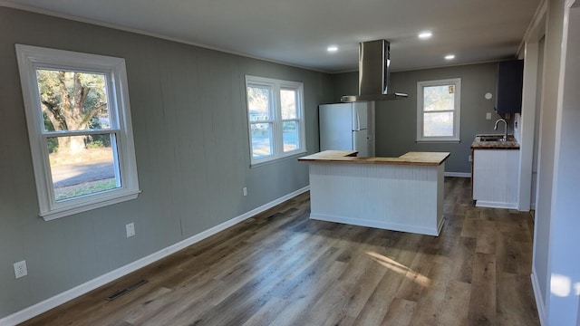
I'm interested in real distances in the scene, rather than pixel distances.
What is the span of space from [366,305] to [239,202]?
258 cm

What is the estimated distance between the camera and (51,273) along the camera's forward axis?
2682 millimetres

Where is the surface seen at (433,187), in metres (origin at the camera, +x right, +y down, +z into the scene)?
(1.62, 0.28, 3.79)

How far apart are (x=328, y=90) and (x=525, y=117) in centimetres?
374

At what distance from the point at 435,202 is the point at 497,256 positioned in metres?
0.80

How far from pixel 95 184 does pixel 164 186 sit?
0.70 metres

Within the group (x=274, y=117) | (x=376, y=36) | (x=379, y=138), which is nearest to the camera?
(x=376, y=36)

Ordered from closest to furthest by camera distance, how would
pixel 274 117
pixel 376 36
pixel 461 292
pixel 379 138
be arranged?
1. pixel 461 292
2. pixel 376 36
3. pixel 274 117
4. pixel 379 138

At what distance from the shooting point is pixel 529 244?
349 centimetres

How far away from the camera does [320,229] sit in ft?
14.0

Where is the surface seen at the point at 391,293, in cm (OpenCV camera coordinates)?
(82, 105, 268)

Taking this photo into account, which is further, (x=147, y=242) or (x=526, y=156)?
(x=526, y=156)

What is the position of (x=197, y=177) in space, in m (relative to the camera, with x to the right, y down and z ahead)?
(-1.11, 0.17, 3.99)

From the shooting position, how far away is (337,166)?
4375mm

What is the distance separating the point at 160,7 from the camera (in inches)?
104

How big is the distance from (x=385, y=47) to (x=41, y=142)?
3659 mm

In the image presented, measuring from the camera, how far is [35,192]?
2562 millimetres

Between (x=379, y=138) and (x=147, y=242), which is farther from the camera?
(x=379, y=138)

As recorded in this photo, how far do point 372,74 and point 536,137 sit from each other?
88.4 inches

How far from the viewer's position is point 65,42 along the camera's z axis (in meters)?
2.73

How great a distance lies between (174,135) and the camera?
368 centimetres

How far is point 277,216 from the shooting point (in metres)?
4.84

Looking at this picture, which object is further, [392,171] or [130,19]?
[392,171]
